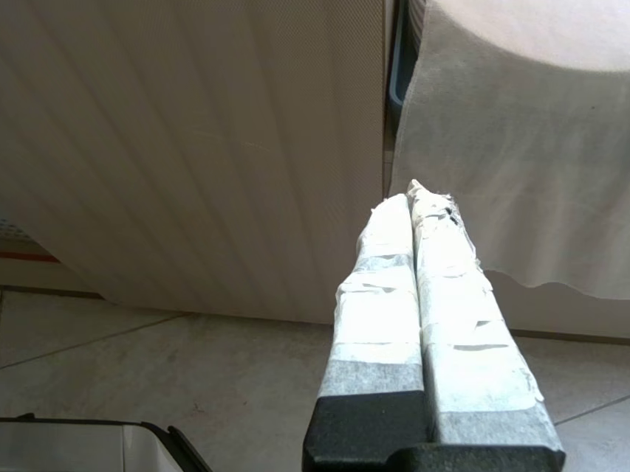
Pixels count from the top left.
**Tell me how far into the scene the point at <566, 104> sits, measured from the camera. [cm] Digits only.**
29.9

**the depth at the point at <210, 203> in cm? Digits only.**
44.0

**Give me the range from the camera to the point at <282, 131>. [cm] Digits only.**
33.2

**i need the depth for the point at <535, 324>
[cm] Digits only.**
61.2

